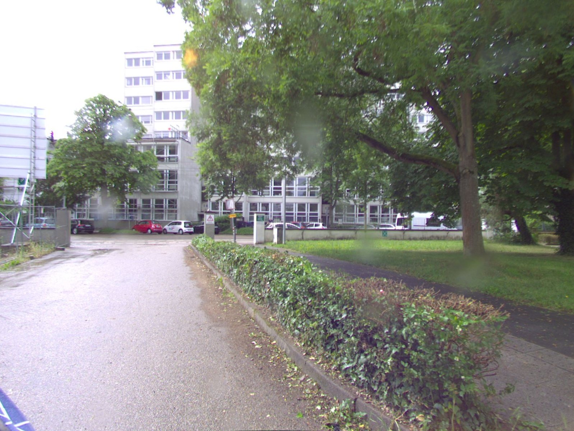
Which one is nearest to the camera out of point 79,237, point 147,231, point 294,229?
point 294,229

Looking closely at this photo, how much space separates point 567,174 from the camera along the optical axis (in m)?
14.2

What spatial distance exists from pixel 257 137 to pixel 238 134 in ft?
8.16

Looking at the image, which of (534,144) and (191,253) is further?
(191,253)

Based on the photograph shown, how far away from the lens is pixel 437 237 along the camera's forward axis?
26127 millimetres

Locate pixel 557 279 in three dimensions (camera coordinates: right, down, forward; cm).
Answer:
(596, 137, 809)

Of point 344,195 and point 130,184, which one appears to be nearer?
point 130,184

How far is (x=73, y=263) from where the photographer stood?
40.0 feet

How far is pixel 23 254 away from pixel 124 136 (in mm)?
24520

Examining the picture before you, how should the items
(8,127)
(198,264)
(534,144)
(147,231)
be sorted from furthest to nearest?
(147,231) → (8,127) → (534,144) → (198,264)

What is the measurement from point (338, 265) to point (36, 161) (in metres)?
16.3

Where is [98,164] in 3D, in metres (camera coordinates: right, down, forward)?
(-18.05, -4.73, 33.78)

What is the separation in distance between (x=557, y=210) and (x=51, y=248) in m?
20.3

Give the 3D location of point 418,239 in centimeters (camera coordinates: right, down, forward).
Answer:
(925, 161, 2556)

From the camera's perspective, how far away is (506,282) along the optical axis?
7281 mm

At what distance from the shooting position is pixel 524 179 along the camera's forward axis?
509 inches

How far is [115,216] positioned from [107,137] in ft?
35.2

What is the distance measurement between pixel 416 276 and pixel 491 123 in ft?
31.5

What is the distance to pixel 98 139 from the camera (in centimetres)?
3397

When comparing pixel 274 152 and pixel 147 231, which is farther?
pixel 147 231

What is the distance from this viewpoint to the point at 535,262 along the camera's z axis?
33.3 feet

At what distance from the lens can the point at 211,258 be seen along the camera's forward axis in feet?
36.1

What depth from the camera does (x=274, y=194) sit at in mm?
53937
